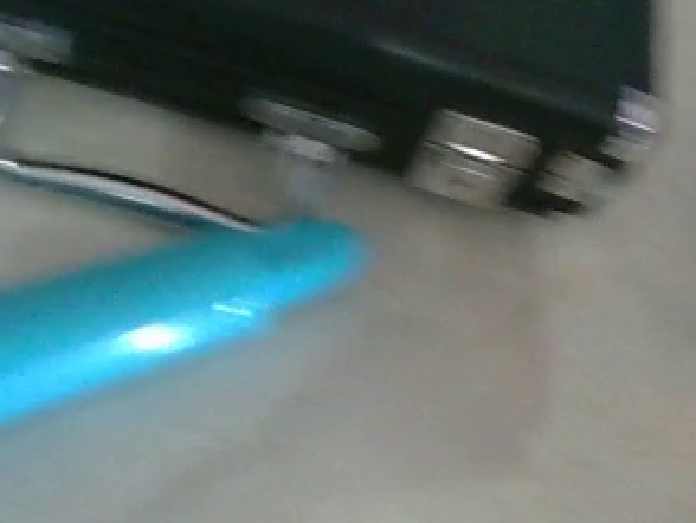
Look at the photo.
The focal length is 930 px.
Please compare the glossy turquoise pen-like tube located at column 15, row 363 and the spot at pixel column 226, row 164 and say which is nearer to the camera. Use a full sentence. Between the glossy turquoise pen-like tube located at column 15, row 363 and the spot at pixel column 226, row 164, the lens is nearest to the glossy turquoise pen-like tube located at column 15, row 363.
Under 100 millimeters from the camera, the spot at pixel column 31, row 436? No.
Could you tell me how far apart the glossy turquoise pen-like tube located at column 15, row 363 and the spot at pixel column 540, row 100 really are? (in mm) Use a full sentence. The distance of the glossy turquoise pen-like tube located at column 15, row 363 from the spot at pixel column 540, row 100 is about 161 millimeters.
Order the spot at pixel column 540, row 100 and the spot at pixel column 630, row 313 by distance to the camera: which is closest? Use a full sentence. Measured from the camera, the closer of the spot at pixel column 540, row 100 and the spot at pixel column 630, row 313 is the spot at pixel column 540, row 100.
Please report the distance between the lens and the spot at pixel column 661, row 384. (in mm) Use a full sentence. The distance from the camera to the spot at pixel column 661, row 384 is 311 millimeters.
Measure the straight-line distance from the spot at pixel column 434, row 341 to the spot at pixel column 313, row 377. (in mm) Use a full sentence. As the crow flies, the spot at pixel column 434, row 341 to the spot at pixel column 313, row 377 is 42 millimeters.
How far does the camera sit from the spot at pixel column 313, row 377? (in mm) Use a full sentence. The depth of the spot at pixel column 313, row 377 is 285 millimeters.
In the actual world, the spot at pixel column 661, row 384 is how far from the spot at pixel column 630, row 313? (in mm) Use a full sentence. The distance separating the spot at pixel column 661, row 384 and the spot at pixel column 630, row 313 is roughly 28 millimeters.
